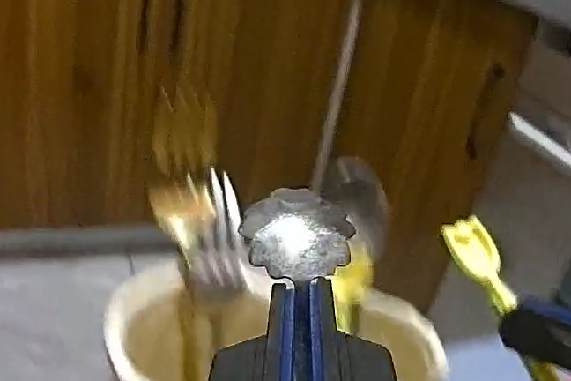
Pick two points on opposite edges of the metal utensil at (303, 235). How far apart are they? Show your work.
Real size ~ 2.9 cm
Opposite edges: (240, 225), (349, 244)
Apparent size = sqrt((349 - 240)**2 + (244 - 225)**2) = 111 px
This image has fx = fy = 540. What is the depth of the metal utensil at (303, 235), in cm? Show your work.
Depth = focal length * real size / apparent size = 540 * 2.9 / 111 = 14.1 cm
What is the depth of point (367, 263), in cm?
28.0
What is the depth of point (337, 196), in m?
0.282
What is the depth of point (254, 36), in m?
1.051
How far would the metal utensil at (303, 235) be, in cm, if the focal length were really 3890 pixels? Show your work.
Depth = focal length * real size / apparent size = 3890 * 2.9 / 111 = 101.6 cm
